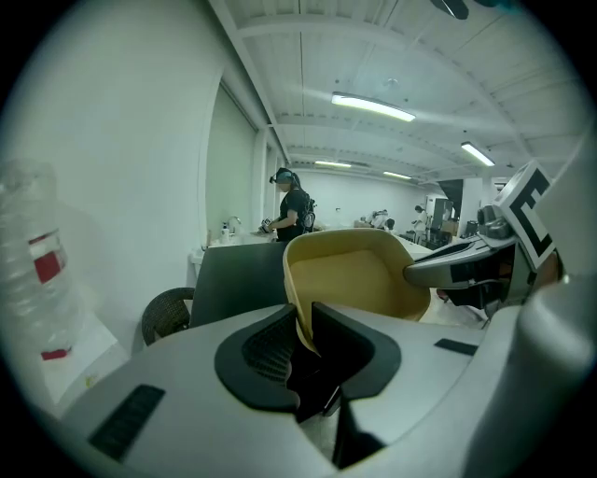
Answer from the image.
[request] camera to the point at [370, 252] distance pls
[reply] The camera is 0.17 meters from the point at [370, 252].
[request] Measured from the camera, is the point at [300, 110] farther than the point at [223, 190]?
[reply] yes
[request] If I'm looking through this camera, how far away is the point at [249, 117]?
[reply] 1.74 meters or so.
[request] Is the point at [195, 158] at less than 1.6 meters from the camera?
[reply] yes
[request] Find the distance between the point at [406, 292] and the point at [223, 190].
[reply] Close to 1.77 meters.
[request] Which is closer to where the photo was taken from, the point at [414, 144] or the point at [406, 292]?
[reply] The point at [406, 292] is closer to the camera.
